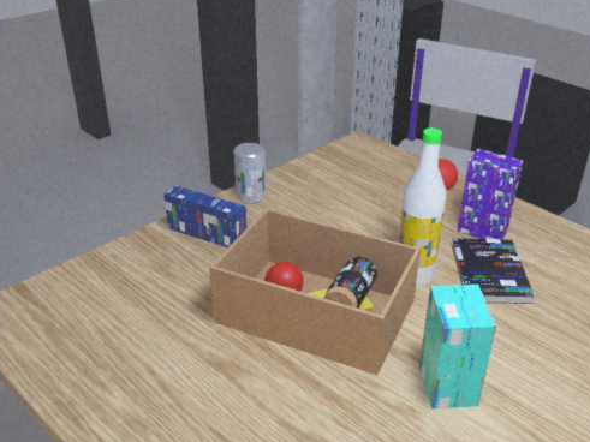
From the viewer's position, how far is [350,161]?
1662 mm

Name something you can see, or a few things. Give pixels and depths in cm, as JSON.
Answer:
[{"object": "bottle", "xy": [424, 207], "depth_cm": 115.9}, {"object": "jar", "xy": [352, 282], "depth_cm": 109.4}, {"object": "can", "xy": [250, 172], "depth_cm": 144.5}, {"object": "box", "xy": [204, 216], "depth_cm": 133.9}]

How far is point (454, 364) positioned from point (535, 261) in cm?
46.1

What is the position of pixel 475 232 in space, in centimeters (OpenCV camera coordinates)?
(37.8, 2.4, 137.8)

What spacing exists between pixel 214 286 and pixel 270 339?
130mm

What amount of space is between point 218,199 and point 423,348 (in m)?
0.524

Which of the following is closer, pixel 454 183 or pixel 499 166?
pixel 499 166

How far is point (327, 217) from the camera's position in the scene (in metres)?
1.447

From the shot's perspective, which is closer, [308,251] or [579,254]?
[308,251]

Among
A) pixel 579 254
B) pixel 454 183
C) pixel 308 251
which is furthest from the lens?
pixel 454 183

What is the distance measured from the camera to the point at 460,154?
2466mm

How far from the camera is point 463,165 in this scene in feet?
7.857

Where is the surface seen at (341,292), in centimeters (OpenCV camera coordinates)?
(7.6, 11.5, 107.0)

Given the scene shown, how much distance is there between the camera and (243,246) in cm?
118.7

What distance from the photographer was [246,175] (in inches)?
57.11

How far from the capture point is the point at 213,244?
53.71 inches

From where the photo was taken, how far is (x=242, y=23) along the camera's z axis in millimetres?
2772

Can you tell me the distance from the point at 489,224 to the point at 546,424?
48.1 centimetres
